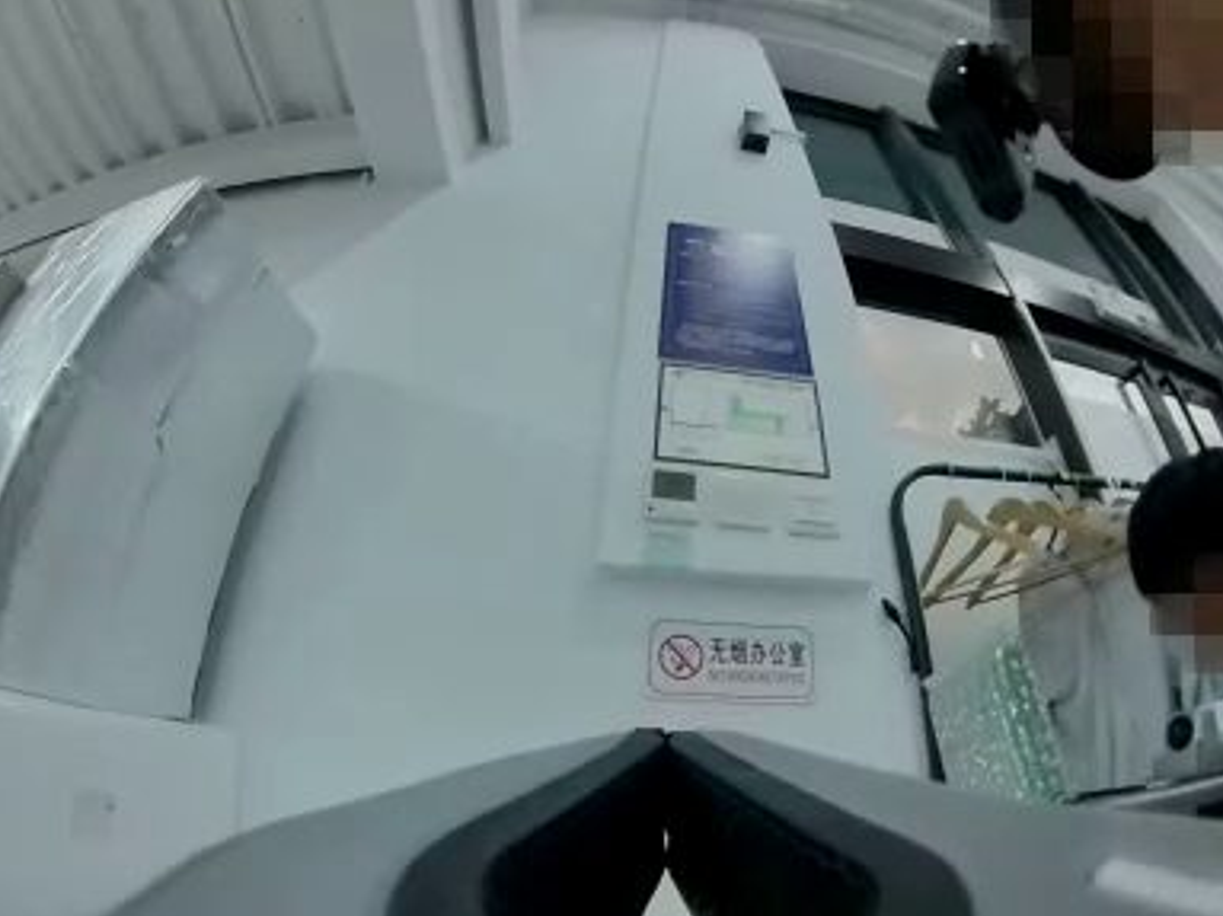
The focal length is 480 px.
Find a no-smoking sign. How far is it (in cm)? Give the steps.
Location: (732, 662)
Opposite edges: (728, 703), (732, 624)
Apparent size = √((732 − 728)² + (703 − 624)²) = 79 px
True size ≈ 11.7 cm
Depth = focal length × true size ÷ apparent size = 480 × 11.7 ÷ 79 = 71.1 cm
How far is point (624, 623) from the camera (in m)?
0.693
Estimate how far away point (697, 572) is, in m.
0.707
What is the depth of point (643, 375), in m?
0.859
